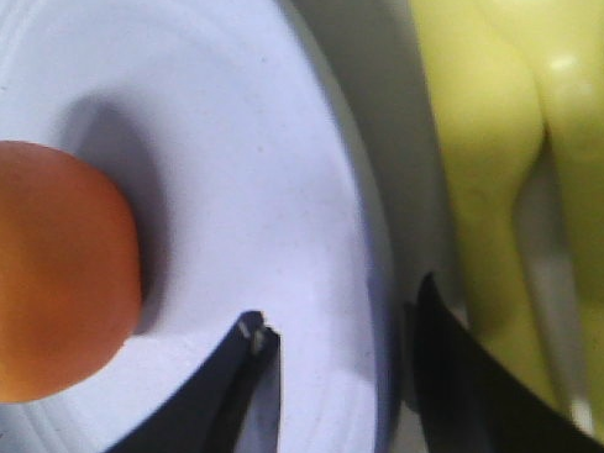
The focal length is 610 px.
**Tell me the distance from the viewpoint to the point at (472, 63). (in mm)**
115 mm or so.

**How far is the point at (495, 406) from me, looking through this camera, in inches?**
Maybe 3.1 in.

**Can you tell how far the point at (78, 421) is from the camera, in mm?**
It's 227 mm away.

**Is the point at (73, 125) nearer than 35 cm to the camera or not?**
Yes

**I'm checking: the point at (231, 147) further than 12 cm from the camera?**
Yes

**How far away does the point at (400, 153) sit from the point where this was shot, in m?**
0.131 m.

